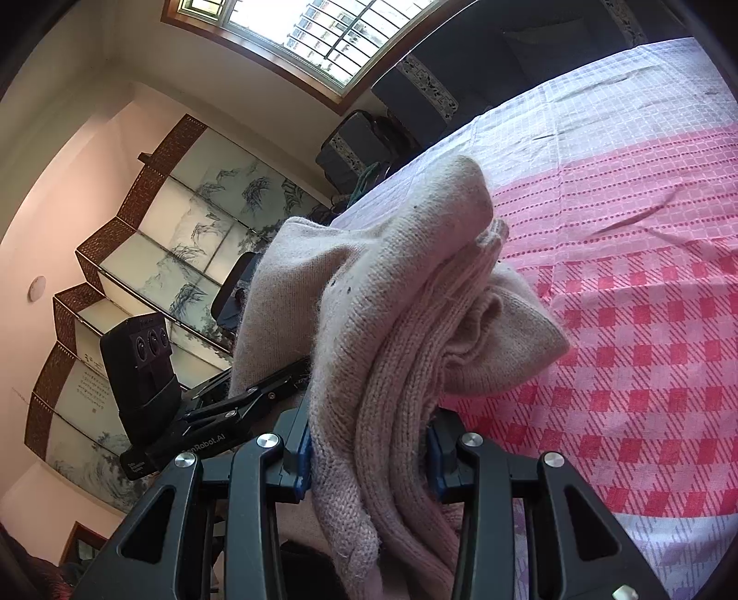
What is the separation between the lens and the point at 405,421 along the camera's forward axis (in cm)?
8.3

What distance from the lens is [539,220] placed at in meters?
0.198

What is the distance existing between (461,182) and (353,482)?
0.103 meters

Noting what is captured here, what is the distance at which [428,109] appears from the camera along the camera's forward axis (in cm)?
107.9

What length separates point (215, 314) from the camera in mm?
1620

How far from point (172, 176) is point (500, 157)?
2302mm

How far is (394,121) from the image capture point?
129.8cm

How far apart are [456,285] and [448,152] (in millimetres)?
461

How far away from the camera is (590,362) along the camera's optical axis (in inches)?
4.69

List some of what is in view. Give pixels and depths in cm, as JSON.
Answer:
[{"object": "painted folding screen", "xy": [152, 240], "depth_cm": 168.2}]

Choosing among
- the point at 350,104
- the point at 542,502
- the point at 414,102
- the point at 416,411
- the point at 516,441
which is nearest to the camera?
the point at 542,502

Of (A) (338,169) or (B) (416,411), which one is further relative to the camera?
(A) (338,169)

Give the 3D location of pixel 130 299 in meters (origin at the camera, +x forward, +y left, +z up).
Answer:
(1.680, 1.893, 0.109)

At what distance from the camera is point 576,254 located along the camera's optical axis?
0.155 meters

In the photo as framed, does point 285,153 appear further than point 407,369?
Yes

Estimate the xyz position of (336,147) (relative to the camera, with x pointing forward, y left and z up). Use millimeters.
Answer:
(1569, 197, 1044)

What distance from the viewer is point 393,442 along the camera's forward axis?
0.082 metres

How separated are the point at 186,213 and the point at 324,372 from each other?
90.21 inches
